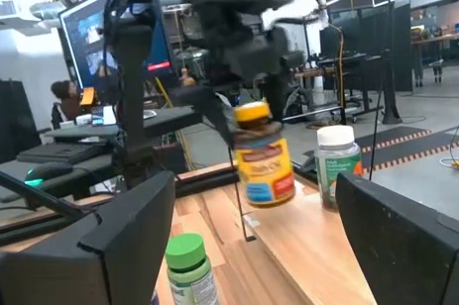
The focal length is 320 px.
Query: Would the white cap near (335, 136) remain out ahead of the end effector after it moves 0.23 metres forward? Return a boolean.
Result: true
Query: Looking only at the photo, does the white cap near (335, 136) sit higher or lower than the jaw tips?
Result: higher
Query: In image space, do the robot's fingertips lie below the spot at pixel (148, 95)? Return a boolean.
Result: true
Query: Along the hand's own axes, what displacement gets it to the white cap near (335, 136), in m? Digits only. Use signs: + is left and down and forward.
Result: (-0.136, 0.111, 0.320)
